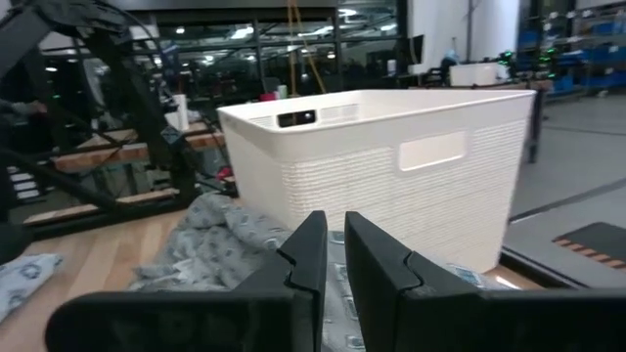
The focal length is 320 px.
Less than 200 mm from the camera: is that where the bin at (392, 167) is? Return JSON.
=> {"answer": false}
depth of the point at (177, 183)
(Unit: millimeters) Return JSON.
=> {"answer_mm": 704}
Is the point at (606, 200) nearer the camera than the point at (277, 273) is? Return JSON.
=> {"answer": false}
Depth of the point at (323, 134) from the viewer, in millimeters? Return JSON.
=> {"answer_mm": 242}
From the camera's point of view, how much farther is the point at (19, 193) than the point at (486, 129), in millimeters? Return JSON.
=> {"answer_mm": 1202}
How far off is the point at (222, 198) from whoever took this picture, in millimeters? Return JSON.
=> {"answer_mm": 501}
